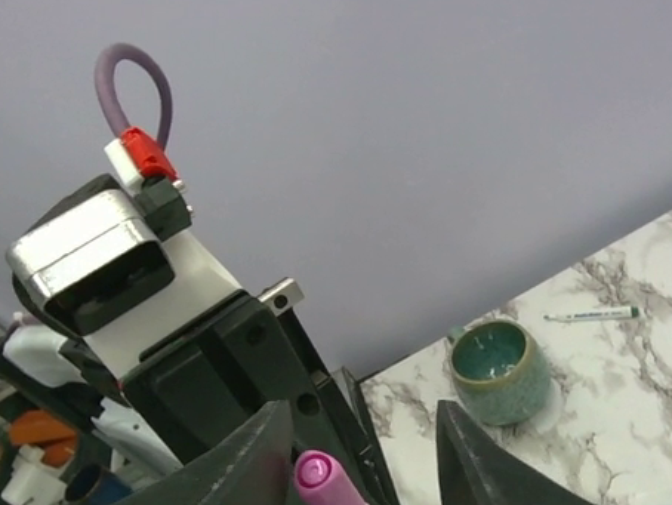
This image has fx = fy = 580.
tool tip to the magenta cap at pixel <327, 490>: 2.0 centimeters
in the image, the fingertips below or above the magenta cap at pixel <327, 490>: above
